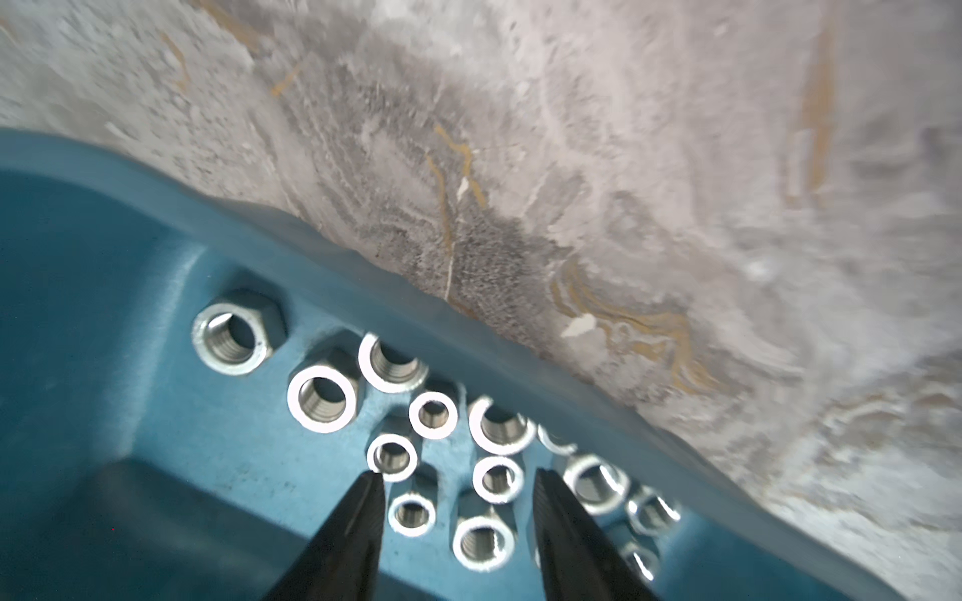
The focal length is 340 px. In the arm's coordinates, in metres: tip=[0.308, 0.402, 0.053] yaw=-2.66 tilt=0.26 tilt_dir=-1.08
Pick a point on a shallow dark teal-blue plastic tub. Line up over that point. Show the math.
Shallow dark teal-blue plastic tub: pixel (168, 485)
Going straight down, the gripper lands at: (464, 429)
Gap right in the picture ≈ -0.116 m
Gap up in the picture ≈ -0.027 m
Picture right, in the arm's axes = (cos(yaw), sin(yaw)) = (cos(-2.66), sin(-2.66)) = (-0.886, -0.463)
Picture up, in the arm's axes = (-sin(yaw), cos(yaw)) = (0.463, -0.886)
Move = gap right × picture right + gap up × picture up = -0.116 × (-0.886, -0.463) + (-0.027) × (0.463, -0.886) = (0.090, 0.078) m
New position = tip + move = (0.308, 0.402) + (0.090, 0.078) = (0.398, 0.480) m
Length of the move = √(0.090² + 0.078²) = 0.119 m
Lined up already (within 0.02 m)? 0.119 ≥ 0.02, so no
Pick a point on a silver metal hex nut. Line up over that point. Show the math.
Silver metal hex nut: pixel (238, 332)
Going straight down, the gripper lands at: (464, 429)
Gap right in the picture ≈ -0.079 m
Gap up in the picture ≈ 0.032 m
Picture right, in the arm's axes = (cos(yaw), sin(yaw)) = (cos(-2.66), sin(-2.66)) = (-0.886, -0.463)
Picture up, in the arm's axes = (-sin(yaw), cos(yaw)) = (0.463, -0.886)
Move = gap right × picture right + gap up × picture up = -0.079 × (-0.886, -0.463) + 0.032 × (0.463, -0.886) = (0.085, 0.008) m
New position = tip + move = (0.308, 0.402) + (0.085, 0.008) = (0.393, 0.410) m
Length of the move = √(0.085² + 0.008²) = 0.085 m
Lined up already (within 0.02 m)? 0.085 ≥ 0.02, so no
